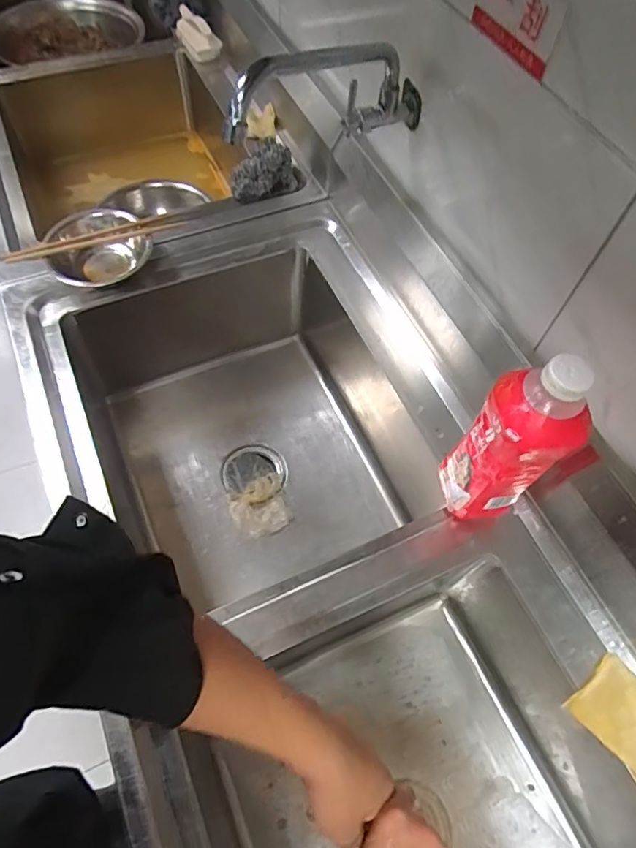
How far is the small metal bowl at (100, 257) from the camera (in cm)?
80.1
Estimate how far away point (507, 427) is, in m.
0.511
